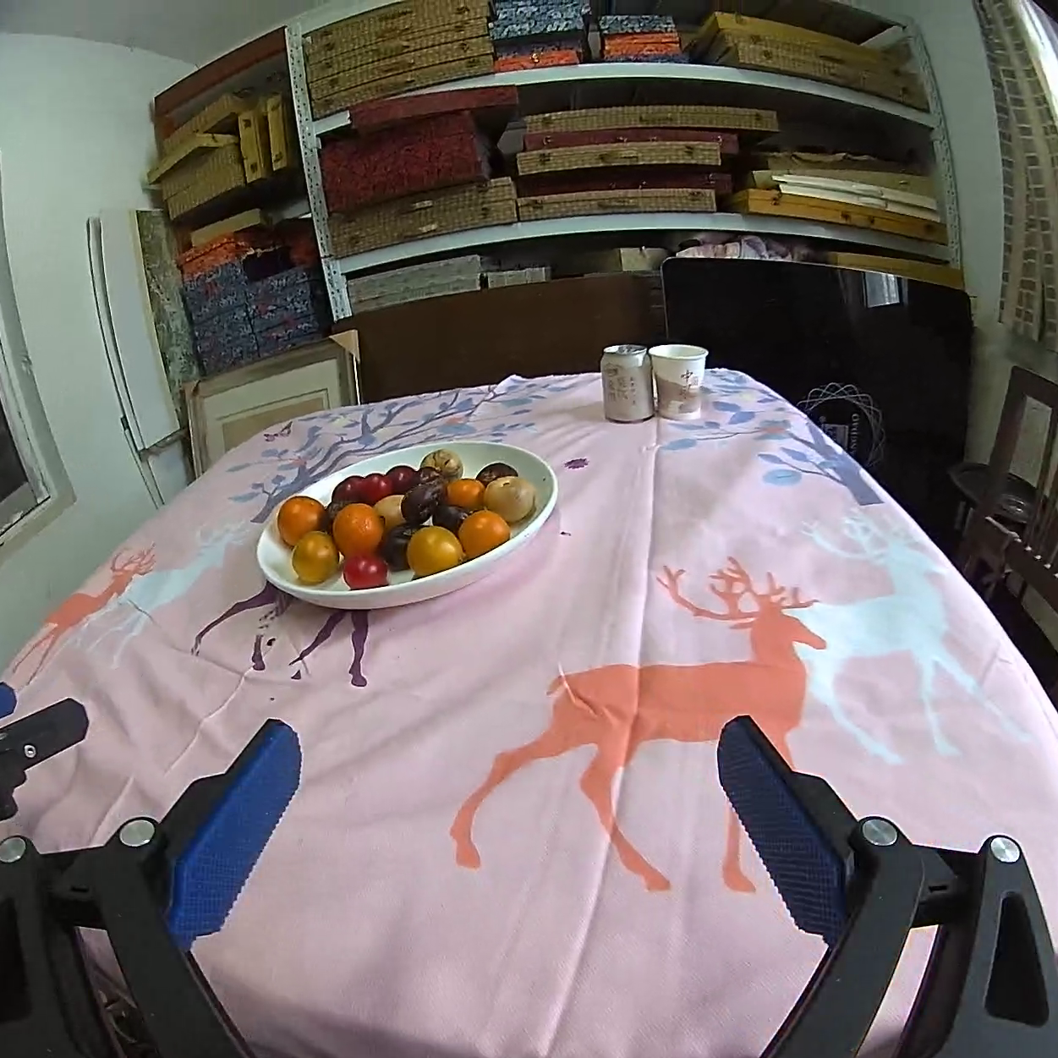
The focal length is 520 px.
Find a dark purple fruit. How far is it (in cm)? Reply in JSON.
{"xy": [420, 501], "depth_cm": 40.2}
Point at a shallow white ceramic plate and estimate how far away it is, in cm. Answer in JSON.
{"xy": [275, 555], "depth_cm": 41.3}
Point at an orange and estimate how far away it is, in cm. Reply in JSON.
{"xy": [359, 529], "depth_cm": 38.6}
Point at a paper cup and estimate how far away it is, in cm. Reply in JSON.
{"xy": [678, 364], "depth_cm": 55.9}
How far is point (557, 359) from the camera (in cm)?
132.3
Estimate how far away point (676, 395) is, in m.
0.586
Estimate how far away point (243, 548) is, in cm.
47.4
